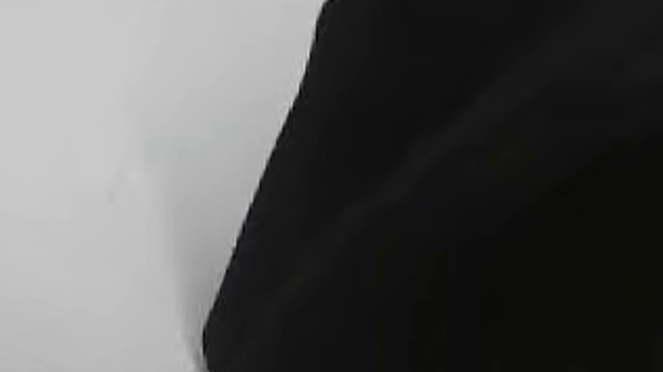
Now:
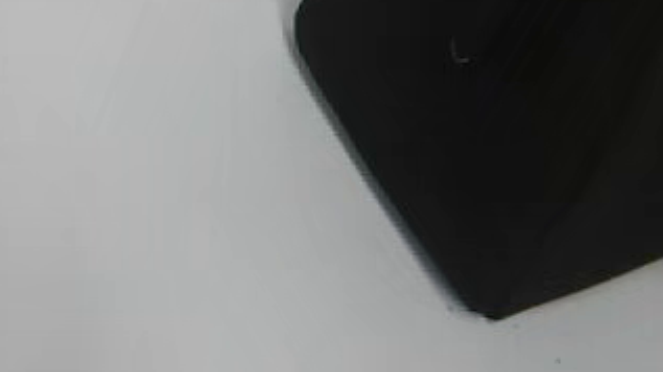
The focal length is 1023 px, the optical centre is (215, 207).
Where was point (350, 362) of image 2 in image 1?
out of view
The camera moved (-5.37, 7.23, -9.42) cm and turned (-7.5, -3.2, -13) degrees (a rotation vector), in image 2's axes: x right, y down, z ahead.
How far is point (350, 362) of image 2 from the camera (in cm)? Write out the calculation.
Match in image 1: out of view, so can't triangulate
Depth by eye ≈ 37.0 cm
